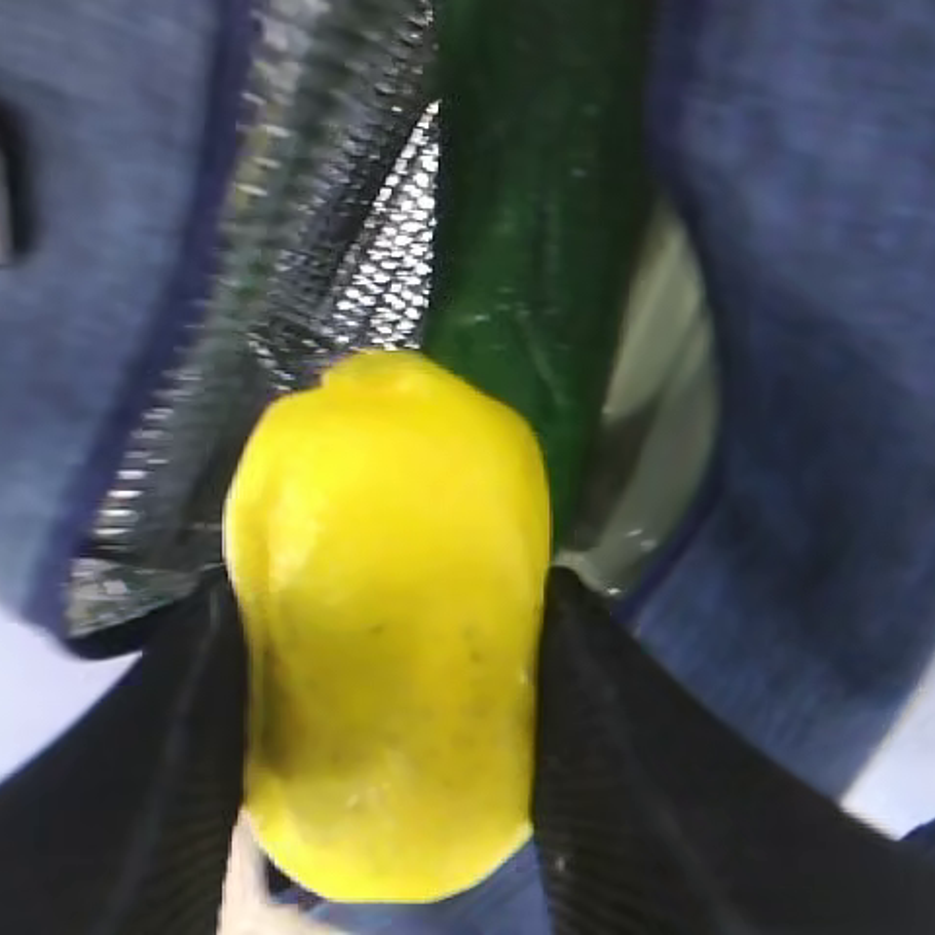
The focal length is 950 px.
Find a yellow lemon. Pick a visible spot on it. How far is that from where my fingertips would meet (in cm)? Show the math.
Where the fingertips would meet: at (386, 632), depth ≈ 12.1 cm
Yellow lemon: at (388, 524), depth ≈ 9.9 cm
Forward = object depth − fingertip depth = 9.9 − 12.1 = -2.2 cm
Right of the fingertips ≈ 0.0 cm
Down from the fingertips ≈ -1.6 cm
Distance = √(forward² + right² + down²) = √((-2.2)² + 0.0² + (-1.6)²) = 2.7 cm
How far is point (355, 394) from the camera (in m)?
0.10
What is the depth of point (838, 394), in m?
0.10
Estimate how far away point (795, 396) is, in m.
0.11
